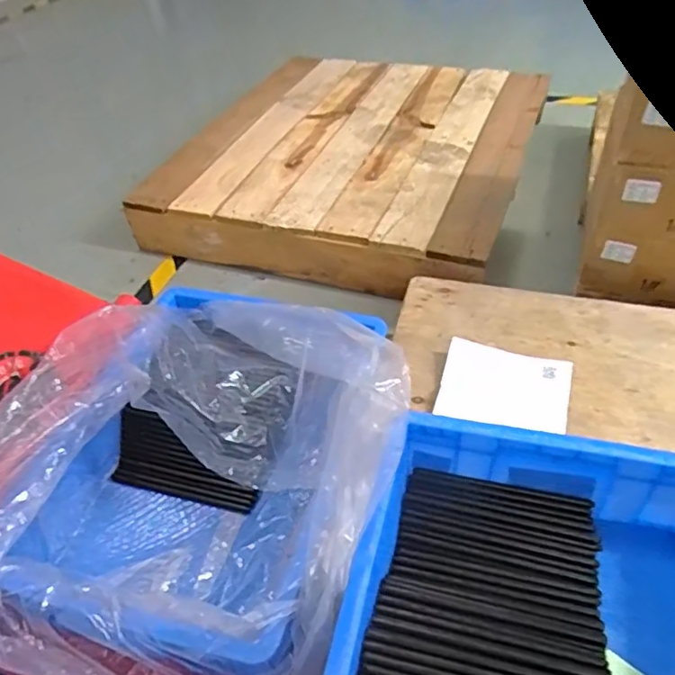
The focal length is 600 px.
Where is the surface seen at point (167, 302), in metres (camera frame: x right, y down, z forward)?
(-0.224, -0.046, 0.787)

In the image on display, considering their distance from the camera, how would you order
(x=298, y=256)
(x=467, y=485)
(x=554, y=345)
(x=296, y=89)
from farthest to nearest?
1. (x=296, y=89)
2. (x=298, y=256)
3. (x=554, y=345)
4. (x=467, y=485)

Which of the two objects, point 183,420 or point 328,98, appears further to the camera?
point 328,98

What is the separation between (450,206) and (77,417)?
0.735 metres

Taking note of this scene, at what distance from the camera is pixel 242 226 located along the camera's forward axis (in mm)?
1106

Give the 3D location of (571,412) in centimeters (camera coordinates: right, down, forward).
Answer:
(27.9, 8.9, 70.8)

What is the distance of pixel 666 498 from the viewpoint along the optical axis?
559 mm

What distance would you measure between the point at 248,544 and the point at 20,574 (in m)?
0.221

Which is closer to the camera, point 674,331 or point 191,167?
point 674,331

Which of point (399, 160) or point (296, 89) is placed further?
point (296, 89)

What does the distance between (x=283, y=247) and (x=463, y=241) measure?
0.326m

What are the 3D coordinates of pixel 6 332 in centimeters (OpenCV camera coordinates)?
(-34.3, -0.5, 61.7)

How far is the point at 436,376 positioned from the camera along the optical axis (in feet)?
2.514

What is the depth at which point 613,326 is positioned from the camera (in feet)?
2.665

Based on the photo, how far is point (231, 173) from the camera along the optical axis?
4.057 feet

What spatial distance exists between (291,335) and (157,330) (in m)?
0.164

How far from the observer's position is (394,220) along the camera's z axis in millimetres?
1060

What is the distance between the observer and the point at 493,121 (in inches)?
51.80

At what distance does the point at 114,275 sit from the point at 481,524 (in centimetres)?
91.3

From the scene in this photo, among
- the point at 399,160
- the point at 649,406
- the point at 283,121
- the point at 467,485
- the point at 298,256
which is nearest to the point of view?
the point at 467,485

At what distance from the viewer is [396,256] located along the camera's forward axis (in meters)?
1.022

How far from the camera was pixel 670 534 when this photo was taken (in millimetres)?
579

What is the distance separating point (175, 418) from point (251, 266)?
0.589 meters
